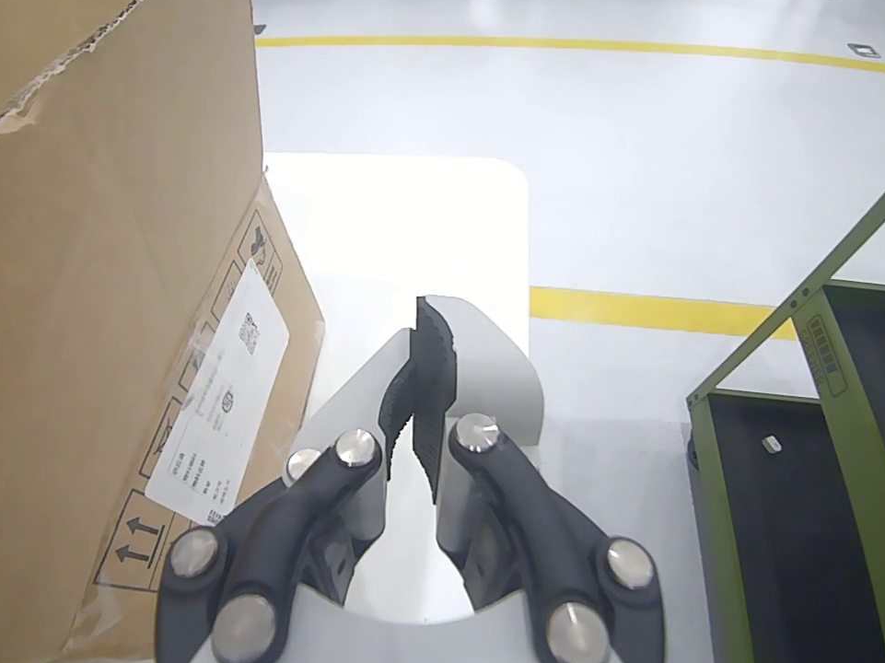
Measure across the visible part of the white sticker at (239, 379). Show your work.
Actual size ~ 12.9 cm
Edge pixels: (181, 515), (273, 301)
Apparent size = sqrt((273 - 181)**2 + (515 - 301)**2) = 233 px
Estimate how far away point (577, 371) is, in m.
1.025
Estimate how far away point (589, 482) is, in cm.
89.0
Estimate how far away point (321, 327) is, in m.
0.378
